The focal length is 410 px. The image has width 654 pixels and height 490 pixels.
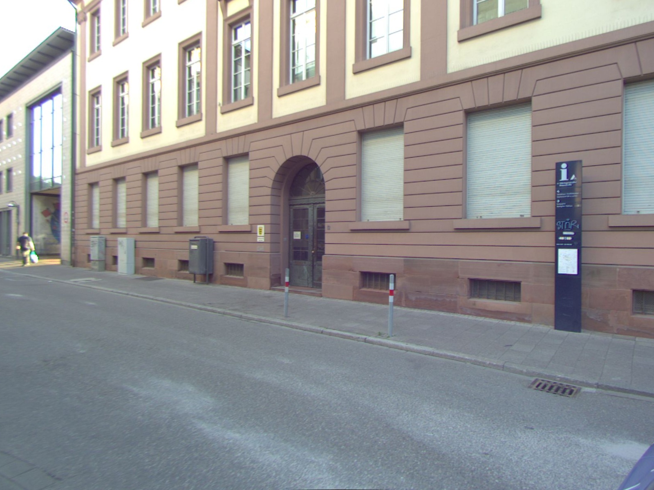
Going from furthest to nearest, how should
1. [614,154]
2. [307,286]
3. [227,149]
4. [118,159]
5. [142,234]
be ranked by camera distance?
[118,159] → [142,234] → [227,149] → [307,286] → [614,154]

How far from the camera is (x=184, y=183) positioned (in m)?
15.2

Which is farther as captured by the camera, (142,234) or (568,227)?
(142,234)

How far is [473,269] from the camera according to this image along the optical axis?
8.03m

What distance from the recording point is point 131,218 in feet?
56.9

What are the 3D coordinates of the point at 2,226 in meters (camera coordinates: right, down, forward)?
(-23.11, -1.28, 29.82)

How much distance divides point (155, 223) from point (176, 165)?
283 cm

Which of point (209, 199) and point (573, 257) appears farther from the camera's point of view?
point (209, 199)

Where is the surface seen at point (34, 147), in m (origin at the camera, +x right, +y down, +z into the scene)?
(-18.85, -6.08, 26.82)

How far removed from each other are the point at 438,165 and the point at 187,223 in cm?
1001

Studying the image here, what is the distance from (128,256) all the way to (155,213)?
81.3 inches

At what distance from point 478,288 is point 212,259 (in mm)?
8712

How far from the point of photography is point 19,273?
18.6 metres

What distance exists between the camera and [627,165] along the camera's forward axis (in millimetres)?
6660

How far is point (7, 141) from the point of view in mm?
29069

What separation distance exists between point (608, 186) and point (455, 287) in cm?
320

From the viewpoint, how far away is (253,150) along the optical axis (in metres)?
12.4

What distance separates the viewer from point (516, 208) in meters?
7.78

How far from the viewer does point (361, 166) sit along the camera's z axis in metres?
10.0

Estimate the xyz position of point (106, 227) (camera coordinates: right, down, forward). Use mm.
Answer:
(-10063, -763, 18930)

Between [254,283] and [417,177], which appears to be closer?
[417,177]

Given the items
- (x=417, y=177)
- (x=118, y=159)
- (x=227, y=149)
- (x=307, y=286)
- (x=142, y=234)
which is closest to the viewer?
(x=417, y=177)

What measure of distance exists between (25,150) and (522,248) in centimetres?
3037
